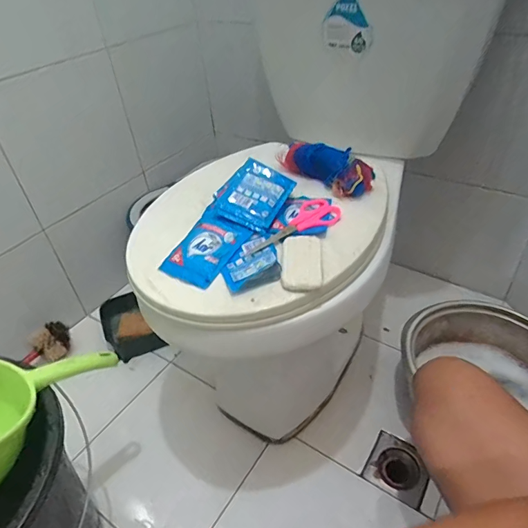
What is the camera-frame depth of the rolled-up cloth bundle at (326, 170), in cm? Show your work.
Opposite edges: (288, 145), (372, 188)
True size across the view: about 14.4 cm
Size in the image = sqrt((372 - 288)^2 + (188 - 145)^2) = 94 px
Focal length: about 410 px
Distance from the camera = focal length * true size / size in the image = 410 * 14.4 / 94 = 62.8 cm
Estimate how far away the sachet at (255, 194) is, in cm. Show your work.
Opposite edges: (268, 166), (233, 222)
True size across the view: about 9.2 cm
Size in the image = sqrt((268 - 233)^2 + (222 - 166)^2) = 66 px
Distance from the camera = focal length * true size / size in the image = 410 * 9.2 / 66 = 57.2 cm
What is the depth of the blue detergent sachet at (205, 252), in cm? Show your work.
Opposite edges: (229, 221), (180, 280)
True size across the view: about 10.0 cm
Size in the image = sqrt((229 - 180)^2 + (280 - 221)^2) = 77 px
Distance from the camera = focal length * true size / size in the image = 410 * 10.0 / 77 = 53.2 cm
